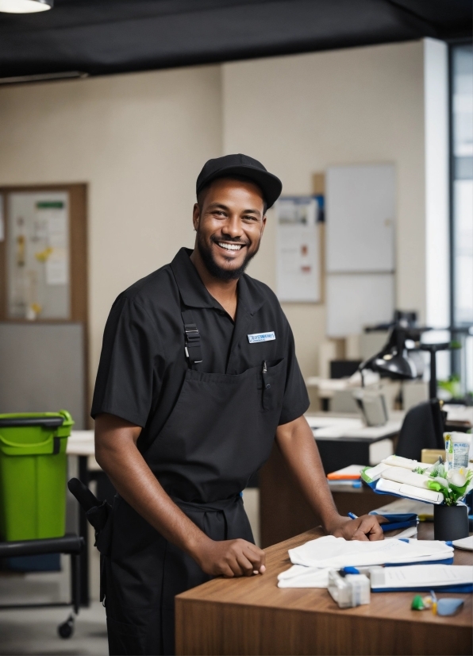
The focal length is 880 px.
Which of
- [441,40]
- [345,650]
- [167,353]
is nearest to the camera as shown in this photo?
[345,650]

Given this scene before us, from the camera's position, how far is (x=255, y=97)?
647 centimetres

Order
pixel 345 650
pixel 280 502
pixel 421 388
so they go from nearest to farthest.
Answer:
pixel 345 650 < pixel 280 502 < pixel 421 388

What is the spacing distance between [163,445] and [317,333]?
4.62 meters

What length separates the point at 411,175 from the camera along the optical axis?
20.3 feet

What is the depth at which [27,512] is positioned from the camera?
371 cm

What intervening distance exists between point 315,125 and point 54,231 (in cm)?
238

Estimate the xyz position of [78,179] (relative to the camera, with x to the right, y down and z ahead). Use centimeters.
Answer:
(-130, -122, 728)

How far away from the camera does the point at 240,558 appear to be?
5.46ft

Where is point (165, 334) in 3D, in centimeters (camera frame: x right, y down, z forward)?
(-16, 1, 195)

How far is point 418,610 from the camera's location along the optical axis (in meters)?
1.47

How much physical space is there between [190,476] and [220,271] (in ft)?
1.55

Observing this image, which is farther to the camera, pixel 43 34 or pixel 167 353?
pixel 43 34

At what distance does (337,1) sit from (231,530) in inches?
164

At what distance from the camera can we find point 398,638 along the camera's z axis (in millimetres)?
1424

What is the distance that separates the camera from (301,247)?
645 cm

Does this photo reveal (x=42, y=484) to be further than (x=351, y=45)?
No

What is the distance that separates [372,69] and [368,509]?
157 inches

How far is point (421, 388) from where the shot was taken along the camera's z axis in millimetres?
5238

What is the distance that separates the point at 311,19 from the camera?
568 cm

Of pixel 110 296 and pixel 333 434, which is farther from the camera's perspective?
pixel 110 296

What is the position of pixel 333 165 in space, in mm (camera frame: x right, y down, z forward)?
(694, -1158, 6309)

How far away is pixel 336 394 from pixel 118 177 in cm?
315
